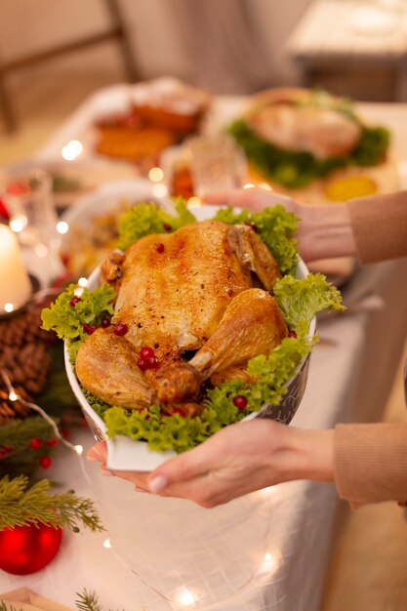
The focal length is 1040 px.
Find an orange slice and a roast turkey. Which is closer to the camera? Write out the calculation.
Orange slice: pixel (349, 187), depth ≈ 158.9 cm
Roast turkey: pixel (183, 316), depth ≈ 100.3 cm
Depths: 100.3 < 158.9
Closer to the camera: roast turkey
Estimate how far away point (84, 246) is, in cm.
149.1
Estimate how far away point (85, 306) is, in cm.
102.9
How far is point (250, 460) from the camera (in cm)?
94.6
